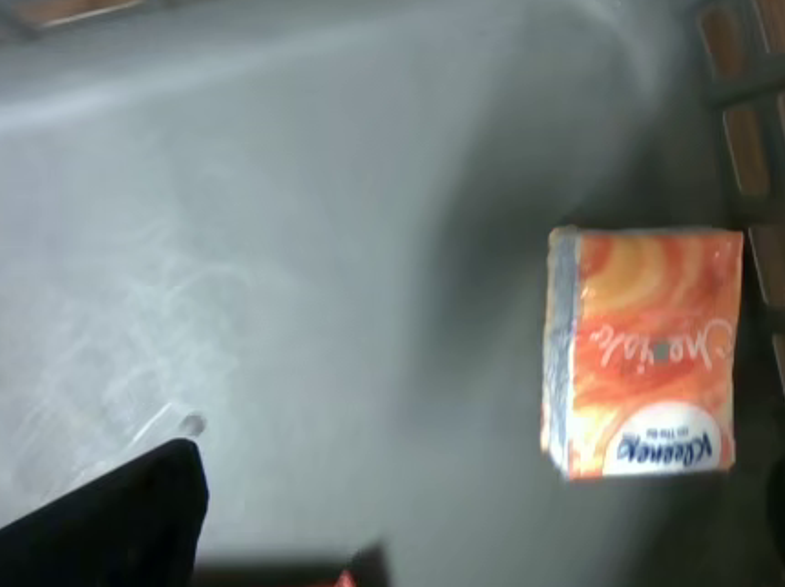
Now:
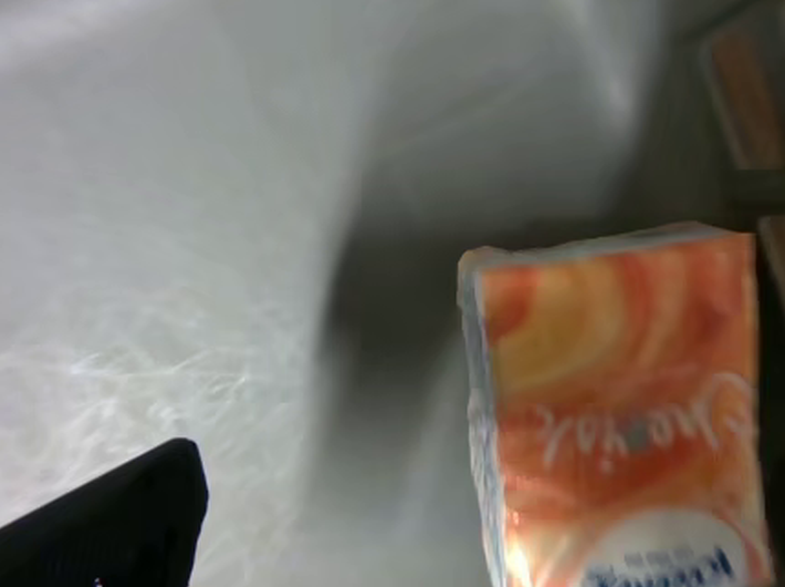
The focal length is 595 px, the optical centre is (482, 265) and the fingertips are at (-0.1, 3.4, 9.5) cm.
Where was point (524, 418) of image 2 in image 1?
[595, 331]
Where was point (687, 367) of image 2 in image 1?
[697, 311]
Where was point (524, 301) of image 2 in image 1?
[604, 255]
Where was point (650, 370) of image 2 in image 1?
[675, 310]
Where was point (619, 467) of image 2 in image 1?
[648, 371]
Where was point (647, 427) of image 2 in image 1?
[668, 347]
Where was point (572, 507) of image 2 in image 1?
[617, 394]
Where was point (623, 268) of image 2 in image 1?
[665, 243]
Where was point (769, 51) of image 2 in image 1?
[763, 124]
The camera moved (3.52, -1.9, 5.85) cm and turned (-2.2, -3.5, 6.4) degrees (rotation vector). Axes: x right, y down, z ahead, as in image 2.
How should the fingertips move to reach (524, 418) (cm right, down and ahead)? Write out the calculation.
Same point in image 1: (595, 331)
Lens distortion: small
Without the rotation = (595, 331) rotated by (2.2, 3.5, -6.4) degrees = (638, 294)
Shift in y = 294 - 418 = -124 px
Pixels from centre = 294 - 265 = 29 px
Depth = (focal length * move down - pixels from centre * move ahead) / shift = (595 * (-1.9) - 29 * 5.85) / (-124) = (-1130.5 - 169.65) / (-124) = -1300.15 / (-124) = 10.5 cm
Right of the camera = (x - centre x) * depth / focal length = (524 - 482) * 10.5 / 595 = 0.7 cm
Down from the camera = (y - centre y) * depth / focal length = (418 - 265) * 10.5 / 595 = 2.7 cm
Offset = (right, down, depth) - fingertips = (0.7, 2.7, 10.5) - (-0.1, 3.4, 9.5) = (0.8, -0.7, 1.0) cm
Would closing now pinch that exact spot? maybe
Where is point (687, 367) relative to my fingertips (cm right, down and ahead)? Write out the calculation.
Same point in image 1: (697, 311)
Lens distortion: small
Without the rotation = (697, 311) rotated by (2.2, 3.5, -6.4) degrees = (741, 262)
Shift in y = 262 - 367 = -105 px
Pixels from centre = 262 - 265 = -3 px
Depth = (focal length * move down - pixels from centre * move ahead) / shift = (595 * (-1.9) - (-3) * 5.85) / (-105) = (-1130.5 - (-17.55)) / (-105) = -1112.95 / (-105) = 10.6 cm
Right of the camera = (x - centre x) * depth / focal length = (687 - 482) * 10.6 / 595 = 3.7 cm
Down from the camera = (y - centre y) * depth / focal length = (367 - 265) * 10.6 / 595 = 1.8 cm
Offset = (right, down, depth) - fingertips = (3.7, 1.8, 10.6) - (-0.1, 3.4, 9.5) = (3.8, -1.6, 1.1) cm
Would closing now pinch that exact spot? no
